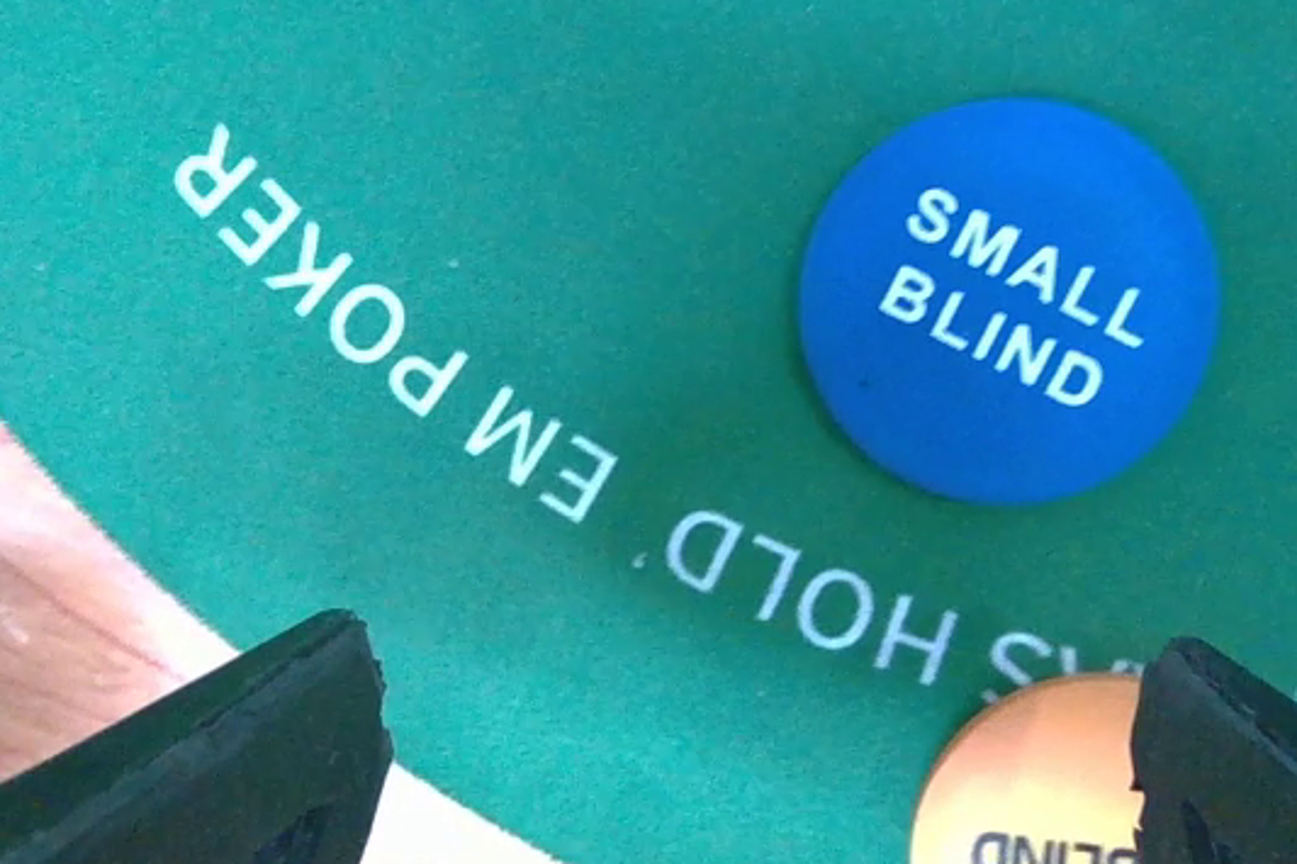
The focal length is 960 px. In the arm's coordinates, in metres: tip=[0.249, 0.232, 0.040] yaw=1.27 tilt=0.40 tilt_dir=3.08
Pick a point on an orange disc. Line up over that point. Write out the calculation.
Orange disc: pixel (1028, 814)
Where the gripper would land: (788, 594)
Gap right in the image ≈ 0.030 m
Gap up in the image ≈ -0.025 m
Image right, in the arm's axes = (cos(yaw), sin(yaw)) = (cos(1.27), sin(1.27)) = (0.296, 0.955)
Image up, in the arm's axes = (-sin(yaw), cos(yaw)) = (-0.955, 0.296)
Move = gap right × image right + gap up × image up = 0.030 × (0.296, 0.955) + (-0.025) × (-0.955, 0.296) = (0.033, 0.021) m
Goal = tip + move = (0.249, 0.232) + (0.033, 0.021) = (0.282, 0.253) m
Distance to move = √(0.033² + 0.021²) = 0.039 m
Already lined up (within 0.02 m)? 0.039 ≥ 0.02, so no
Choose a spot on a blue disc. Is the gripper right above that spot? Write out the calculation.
Blue disc: pixel (1011, 285)
Where the gripper would land: (788, 594)
Gap right in the image ≈ 0.026 m
Gap up in the image ≈ 0.040 m
Image right, in the arm's axes = (cos(yaw), sin(yaw)) = (cos(1.27), sin(1.27)) = (0.296, 0.955)
Image up, in the arm's axes = (-sin(yaw), cos(yaw)) = (-0.955, 0.296)
Move = gap right × image right + gap up × image up = 0.026 × (0.296, 0.955) + 0.040 × (-0.955, 0.296) = (-0.031, 0.037) m
Goal = tip + move = (0.249, 0.232) + (-0.031, 0.037) = (0.218, 0.269) m
Distance to move = √((-0.031)² + 0.037²) = 0.048 m
Lined up (within 0.02 m)? 0.048 ≥ 0.02, so no
